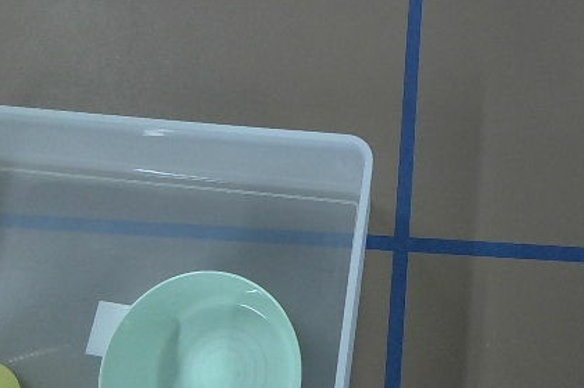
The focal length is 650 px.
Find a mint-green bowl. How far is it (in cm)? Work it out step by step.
Location: (200, 372)
Edges: (100, 375), (300, 375)
Size in pixels = 300 - 100 = 200 px
Real size ~ 11.7 cm
Depth = focal length * real size / size in pixels = 650 * 11.7 / 200 = 38.0 cm
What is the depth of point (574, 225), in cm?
42.5
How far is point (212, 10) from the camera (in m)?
0.489
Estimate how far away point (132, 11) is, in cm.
49.3
